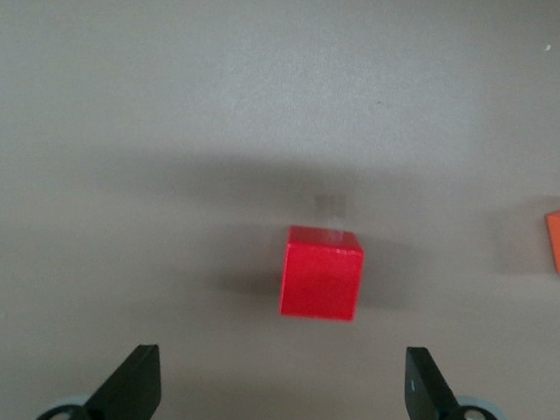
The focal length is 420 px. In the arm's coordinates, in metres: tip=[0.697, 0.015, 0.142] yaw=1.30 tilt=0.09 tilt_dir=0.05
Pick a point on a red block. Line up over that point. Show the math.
Red block: at (324, 259)
Going straight down, the gripper lands at: (289, 274)
Offset right in the image: about 0.021 m
Offset up in the image: about 0.010 m
Image right, in the arm's axes = (cos(yaw), sin(yaw)) = (cos(1.30), sin(1.30)) = (0.267, 0.964)
Image up, in the arm's axes = (-sin(yaw), cos(yaw)) = (-0.964, 0.267)
Move = offset right * image right + offset up * image up = 0.021 * (0.267, 0.964) + 0.010 * (-0.964, 0.267) = (-0.004, 0.023) m
New position = tip + move = (0.697, 0.015) + (-0.004, 0.023) = (0.693, 0.038) m
Distance to move = sqrt((-0.004)^2 + 0.023^2) = 0.023 m
Lined up to begin with (within 0.02 m)? 0.023 >= 0.02, so no
